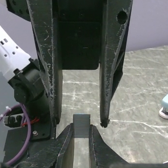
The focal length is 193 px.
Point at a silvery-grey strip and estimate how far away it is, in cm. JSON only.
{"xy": [81, 124], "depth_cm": 14.5}
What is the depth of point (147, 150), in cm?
41.3
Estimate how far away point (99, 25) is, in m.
0.17
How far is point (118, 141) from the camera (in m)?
0.44
